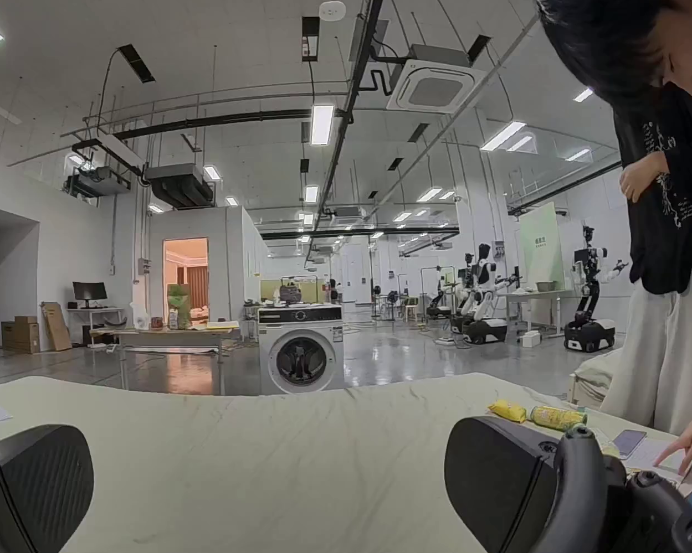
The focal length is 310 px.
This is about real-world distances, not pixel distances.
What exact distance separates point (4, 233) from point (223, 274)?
4860 millimetres

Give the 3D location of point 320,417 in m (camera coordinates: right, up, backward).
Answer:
(-0.060, -0.411, -0.865)

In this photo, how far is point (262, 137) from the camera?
771.3cm

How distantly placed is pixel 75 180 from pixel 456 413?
23.459 feet

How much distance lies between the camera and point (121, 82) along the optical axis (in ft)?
14.081

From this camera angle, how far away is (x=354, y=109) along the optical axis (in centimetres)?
685.5

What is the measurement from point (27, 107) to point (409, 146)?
10.304m

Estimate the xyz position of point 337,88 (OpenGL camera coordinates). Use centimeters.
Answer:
(-1.4, 398.5, -596.6)

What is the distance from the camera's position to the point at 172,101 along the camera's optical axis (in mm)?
5351

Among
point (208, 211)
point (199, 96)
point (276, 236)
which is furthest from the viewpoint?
point (276, 236)

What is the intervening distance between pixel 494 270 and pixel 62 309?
753.1 cm

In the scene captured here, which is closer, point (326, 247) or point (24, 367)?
point (24, 367)

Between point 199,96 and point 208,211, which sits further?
point 208,211

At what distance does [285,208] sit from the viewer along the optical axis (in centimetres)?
899.9

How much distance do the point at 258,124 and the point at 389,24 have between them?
14.041ft

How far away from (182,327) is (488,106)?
8561 millimetres

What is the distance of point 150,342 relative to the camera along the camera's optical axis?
173.8cm

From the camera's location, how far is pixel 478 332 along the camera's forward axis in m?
4.656

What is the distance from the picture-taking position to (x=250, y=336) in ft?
21.388

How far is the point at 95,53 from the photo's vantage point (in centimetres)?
329.2

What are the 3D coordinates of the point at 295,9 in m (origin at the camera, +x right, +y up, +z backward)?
(-0.526, 4.197, -3.752)

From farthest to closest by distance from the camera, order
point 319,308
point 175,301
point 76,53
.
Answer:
point 76,53, point 319,308, point 175,301

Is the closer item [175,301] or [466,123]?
[175,301]
